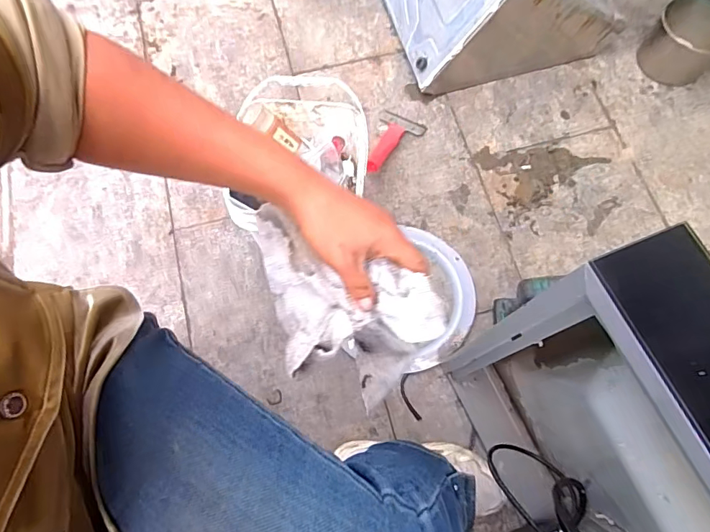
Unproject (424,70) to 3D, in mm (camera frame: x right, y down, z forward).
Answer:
(141, -398, 947)

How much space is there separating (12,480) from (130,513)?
16.0 cm

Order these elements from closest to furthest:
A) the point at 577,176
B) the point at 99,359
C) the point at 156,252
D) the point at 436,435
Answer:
1. the point at 99,359
2. the point at 436,435
3. the point at 156,252
4. the point at 577,176

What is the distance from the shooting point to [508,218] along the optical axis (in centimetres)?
89.4

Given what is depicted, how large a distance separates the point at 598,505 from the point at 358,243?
0.471m

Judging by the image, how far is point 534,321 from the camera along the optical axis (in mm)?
451

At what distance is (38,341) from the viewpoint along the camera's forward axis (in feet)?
0.611

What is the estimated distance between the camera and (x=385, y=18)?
1.034 m

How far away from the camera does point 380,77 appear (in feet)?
3.231

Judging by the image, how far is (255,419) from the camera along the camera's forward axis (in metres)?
0.342

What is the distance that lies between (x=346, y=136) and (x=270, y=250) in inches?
16.30

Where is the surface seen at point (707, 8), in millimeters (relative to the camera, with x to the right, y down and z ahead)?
(728, -533, 987)

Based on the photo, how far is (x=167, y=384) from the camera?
34.8 cm

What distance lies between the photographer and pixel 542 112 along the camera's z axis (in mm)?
982

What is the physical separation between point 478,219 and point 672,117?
1.661 ft

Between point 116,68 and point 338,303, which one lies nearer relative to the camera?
point 116,68

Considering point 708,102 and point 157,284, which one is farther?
point 708,102

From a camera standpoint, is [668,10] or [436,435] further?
[668,10]

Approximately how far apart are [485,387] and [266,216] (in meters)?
0.526

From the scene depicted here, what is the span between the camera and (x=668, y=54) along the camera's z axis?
1.010 meters

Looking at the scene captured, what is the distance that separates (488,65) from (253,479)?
3.073 ft

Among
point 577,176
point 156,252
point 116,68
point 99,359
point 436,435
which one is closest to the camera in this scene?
point 116,68

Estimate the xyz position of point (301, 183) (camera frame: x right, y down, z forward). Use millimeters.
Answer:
(-40, -60, 336)
